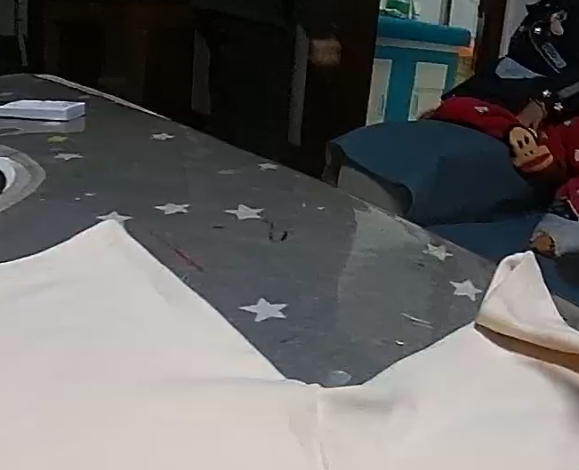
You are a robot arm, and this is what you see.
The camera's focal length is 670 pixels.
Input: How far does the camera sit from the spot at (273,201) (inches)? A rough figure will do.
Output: 20 in
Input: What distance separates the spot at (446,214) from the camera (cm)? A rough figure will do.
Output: 134 cm
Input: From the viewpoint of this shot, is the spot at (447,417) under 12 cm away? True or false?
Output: false
